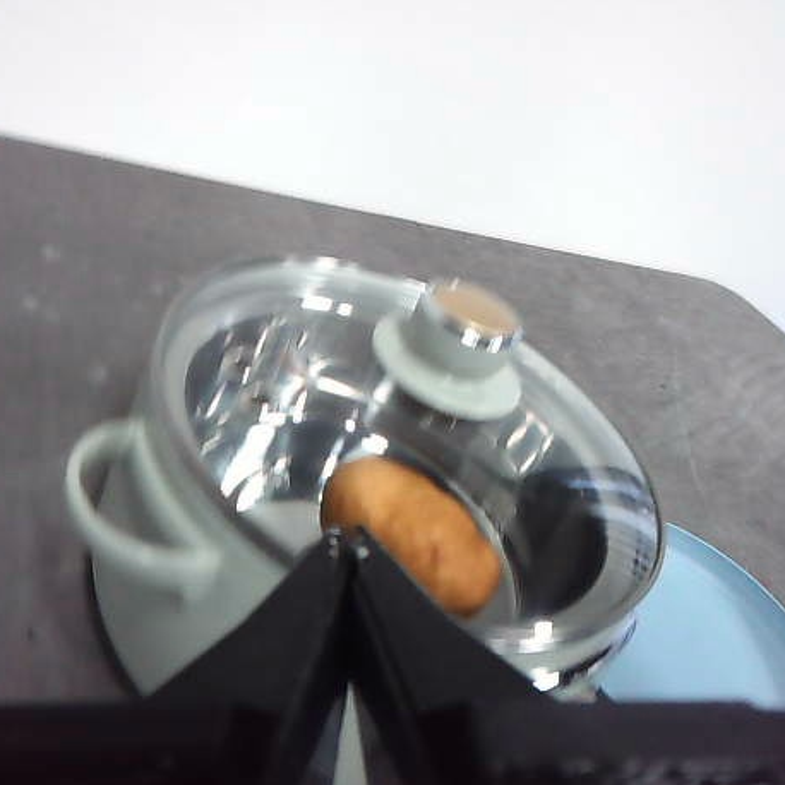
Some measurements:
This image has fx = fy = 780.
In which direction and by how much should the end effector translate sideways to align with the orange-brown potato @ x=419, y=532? 32 mm to the right
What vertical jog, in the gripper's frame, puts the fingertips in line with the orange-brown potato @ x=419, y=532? 107 mm down
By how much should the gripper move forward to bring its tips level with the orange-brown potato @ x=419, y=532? 189 mm
